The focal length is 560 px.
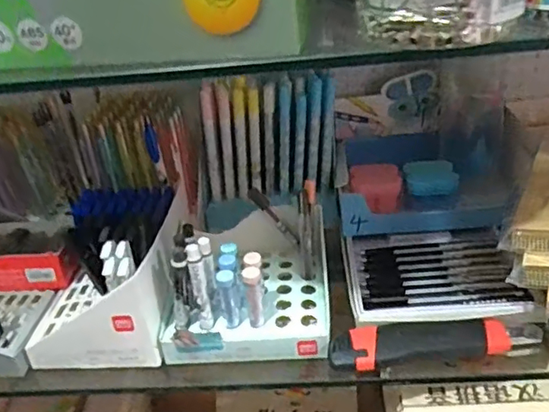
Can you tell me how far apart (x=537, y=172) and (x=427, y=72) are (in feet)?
0.611

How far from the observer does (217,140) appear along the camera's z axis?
0.582m

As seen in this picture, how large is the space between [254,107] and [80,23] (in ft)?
0.839

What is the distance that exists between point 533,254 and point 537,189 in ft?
0.221

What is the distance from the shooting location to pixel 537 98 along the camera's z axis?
24.67 inches

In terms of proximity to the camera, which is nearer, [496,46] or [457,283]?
[496,46]

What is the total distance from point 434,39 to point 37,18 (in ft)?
0.743

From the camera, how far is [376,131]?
25.47 inches

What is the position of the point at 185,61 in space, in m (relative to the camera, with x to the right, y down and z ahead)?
(-0.052, -0.085, 0.330)

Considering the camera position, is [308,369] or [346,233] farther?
[346,233]

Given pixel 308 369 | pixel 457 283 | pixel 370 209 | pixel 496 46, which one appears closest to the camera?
pixel 496 46

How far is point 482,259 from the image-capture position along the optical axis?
525mm

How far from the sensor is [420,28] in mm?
308

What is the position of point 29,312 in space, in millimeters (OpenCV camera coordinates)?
(-223, 97, 510)

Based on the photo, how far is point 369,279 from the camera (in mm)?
521

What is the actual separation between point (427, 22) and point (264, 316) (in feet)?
0.891

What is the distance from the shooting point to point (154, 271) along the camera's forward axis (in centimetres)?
45.2

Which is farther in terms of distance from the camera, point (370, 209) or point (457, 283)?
point (370, 209)

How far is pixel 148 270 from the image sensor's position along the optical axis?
437mm

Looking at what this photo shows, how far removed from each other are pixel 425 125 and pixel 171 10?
0.405 m

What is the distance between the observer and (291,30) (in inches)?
12.22

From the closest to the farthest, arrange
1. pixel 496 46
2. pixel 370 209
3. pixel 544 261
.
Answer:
pixel 496 46 → pixel 544 261 → pixel 370 209

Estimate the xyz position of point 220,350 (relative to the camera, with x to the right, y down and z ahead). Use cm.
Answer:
(-4.4, 11.7, 45.4)
